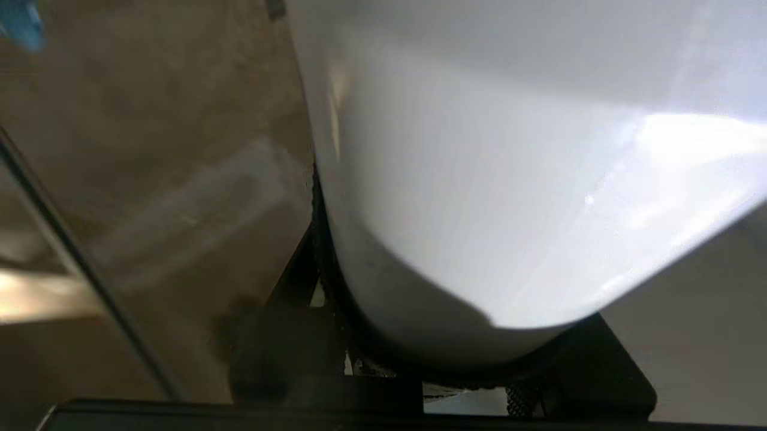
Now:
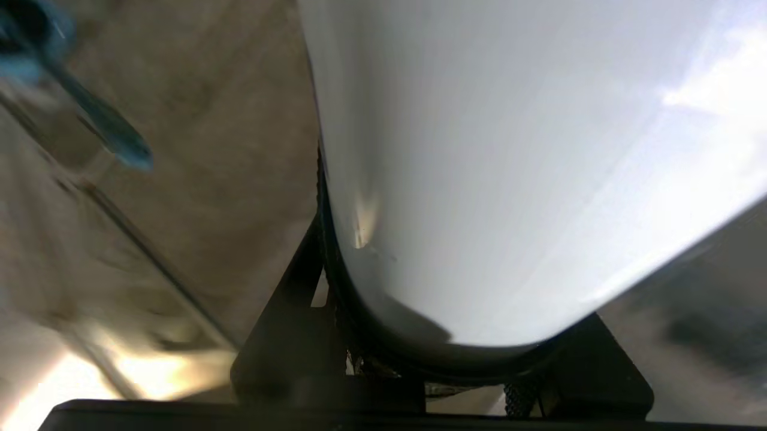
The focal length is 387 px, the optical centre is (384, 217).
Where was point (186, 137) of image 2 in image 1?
[85, 26]
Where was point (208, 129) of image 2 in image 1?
[118, 25]
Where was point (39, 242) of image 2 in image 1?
out of view
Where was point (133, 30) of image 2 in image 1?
out of view
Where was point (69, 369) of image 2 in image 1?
out of view
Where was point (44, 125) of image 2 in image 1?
out of view
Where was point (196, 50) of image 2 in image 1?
out of view
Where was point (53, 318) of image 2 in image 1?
out of view
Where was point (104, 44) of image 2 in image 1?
out of view
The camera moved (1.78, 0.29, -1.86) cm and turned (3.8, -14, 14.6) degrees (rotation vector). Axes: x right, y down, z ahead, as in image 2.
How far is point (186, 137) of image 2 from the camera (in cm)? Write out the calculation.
Same point in image 1: (85, 26)
Lens distortion: small
Without the rotation = (85, 26) rotated by (-3.8, 14, -14.6) degrees = (191, 138)
Shift in x = 191 - 186 = 5 px, too small to triangulate
Depth by eye: about 88.7 cm
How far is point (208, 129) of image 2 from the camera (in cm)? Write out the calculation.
Same point in image 1: (118, 25)
Lens distortion: small
Without the rotation = (118, 25) rotated by (-3.8, 14, -14.6) degrees = (214, 129)
Shift in x = 214 - 208 = 6 px, too small to triangulate
Depth by eye: about 92.4 cm
